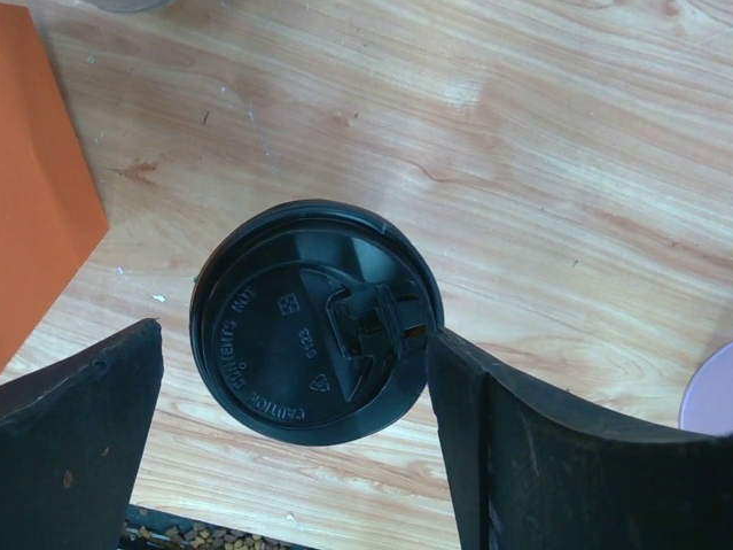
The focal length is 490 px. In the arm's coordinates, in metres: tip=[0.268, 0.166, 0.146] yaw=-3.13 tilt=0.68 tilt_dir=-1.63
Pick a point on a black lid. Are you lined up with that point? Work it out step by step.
Black lid: at (316, 311)
Going straight down, the gripper lands at: (293, 316)
Gap right in the picture: about 0.008 m
Gap up in the picture: about 0.001 m
Picture right, in the arm's axes = (cos(yaw), sin(yaw)) = (cos(-3.13), sin(-3.13)) = (-1.000, -0.012)
Picture up, in the arm's axes = (-sin(yaw), cos(yaw)) = (0.012, -1.000)
Move = gap right * picture right + gap up * picture up = 0.008 * (-1.000, -0.012) + 0.001 * (0.012, -1.000) = (-0.008, -0.001) m
New position = tip + move = (0.268, 0.166) + (-0.008, -0.001) = (0.260, 0.165) m
Distance to move = sqrt((-0.008)^2 + (-0.001)^2) = 0.008 m
Lined up (within 0.02 m)? 0.008 < 0.02, so yes
